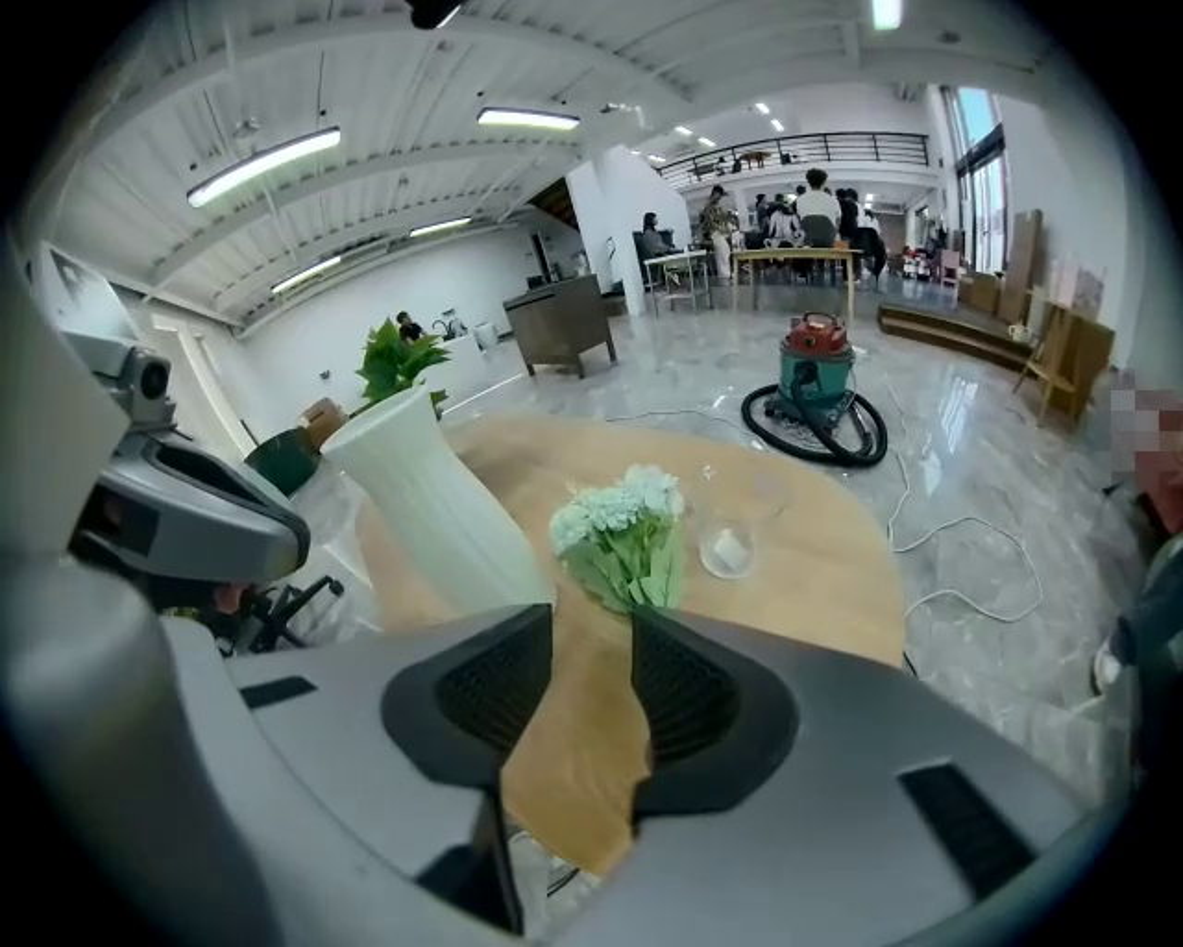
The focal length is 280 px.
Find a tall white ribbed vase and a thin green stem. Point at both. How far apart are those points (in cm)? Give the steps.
Tall white ribbed vase: at (444, 498), depth ≈ 16.5 cm
Thin green stem: at (625, 526), depth ≈ 22.9 cm
Gap in the image plane ≈ 12.6 cm
Depth gap = 22.9 − 16.5 = 6.4 cm
Distance = √(gap in the image plane² + depth gap²) = √(12.6² + 6.4²) = 14.1 cm
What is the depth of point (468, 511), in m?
0.179
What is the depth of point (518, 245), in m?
5.239
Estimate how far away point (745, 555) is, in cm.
25.8
